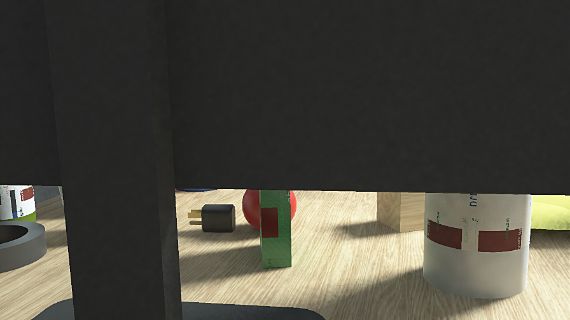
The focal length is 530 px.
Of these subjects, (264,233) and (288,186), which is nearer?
(288,186)

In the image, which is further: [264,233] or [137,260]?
[264,233]

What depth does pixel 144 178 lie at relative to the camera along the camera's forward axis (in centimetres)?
28.2

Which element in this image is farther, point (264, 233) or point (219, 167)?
point (264, 233)

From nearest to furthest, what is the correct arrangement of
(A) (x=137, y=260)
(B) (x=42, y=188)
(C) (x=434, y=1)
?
(C) (x=434, y=1), (A) (x=137, y=260), (B) (x=42, y=188)

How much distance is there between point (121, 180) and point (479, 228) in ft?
0.94

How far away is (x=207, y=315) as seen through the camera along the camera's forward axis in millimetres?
395

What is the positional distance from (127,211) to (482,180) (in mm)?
190

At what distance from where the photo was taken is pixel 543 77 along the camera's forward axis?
10.49 inches

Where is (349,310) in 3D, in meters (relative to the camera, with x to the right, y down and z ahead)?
(0.051, 0.119, 0.420)

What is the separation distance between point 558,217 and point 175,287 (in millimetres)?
514

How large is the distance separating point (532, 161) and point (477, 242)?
17.0 cm

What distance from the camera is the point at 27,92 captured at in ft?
1.03

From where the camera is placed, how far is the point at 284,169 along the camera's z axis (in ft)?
0.97

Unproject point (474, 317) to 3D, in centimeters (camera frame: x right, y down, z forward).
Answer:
(14.4, 12.0, 40.3)

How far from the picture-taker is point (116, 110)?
27.7cm

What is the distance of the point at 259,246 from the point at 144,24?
348 mm

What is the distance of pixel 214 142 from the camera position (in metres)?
0.30

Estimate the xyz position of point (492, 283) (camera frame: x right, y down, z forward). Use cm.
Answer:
(16.9, 10.1, 43.2)

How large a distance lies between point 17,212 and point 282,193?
0.36 meters

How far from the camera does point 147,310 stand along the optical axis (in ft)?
0.97

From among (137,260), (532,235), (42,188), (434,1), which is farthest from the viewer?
(42,188)

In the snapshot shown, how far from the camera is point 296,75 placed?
0.29 m
